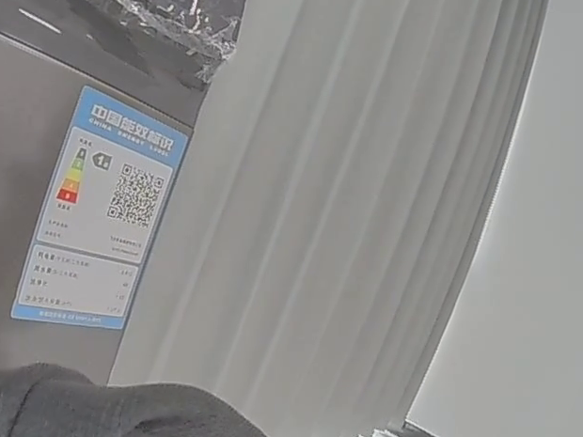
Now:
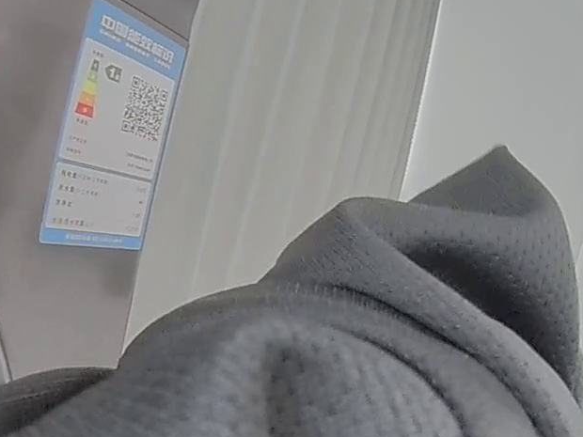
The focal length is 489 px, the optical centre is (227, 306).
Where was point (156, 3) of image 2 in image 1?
[157, 91]
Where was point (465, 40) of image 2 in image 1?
[551, 119]
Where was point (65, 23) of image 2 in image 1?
[51, 112]
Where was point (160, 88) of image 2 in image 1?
[155, 175]
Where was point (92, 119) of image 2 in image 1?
[75, 205]
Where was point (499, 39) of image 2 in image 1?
out of view
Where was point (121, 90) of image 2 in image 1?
[110, 177]
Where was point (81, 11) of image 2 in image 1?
[70, 101]
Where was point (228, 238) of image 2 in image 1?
[280, 298]
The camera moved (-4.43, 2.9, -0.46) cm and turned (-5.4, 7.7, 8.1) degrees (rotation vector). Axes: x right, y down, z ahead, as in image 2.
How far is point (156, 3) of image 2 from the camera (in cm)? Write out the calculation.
In image 1: (157, 91)
Lens distortion: too large to triangulate
Estimated depth ≈ 20.8 cm
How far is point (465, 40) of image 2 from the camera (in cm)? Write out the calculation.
In image 1: (551, 119)
Lens distortion: too large to triangulate
Estimated depth ≈ 202.8 cm
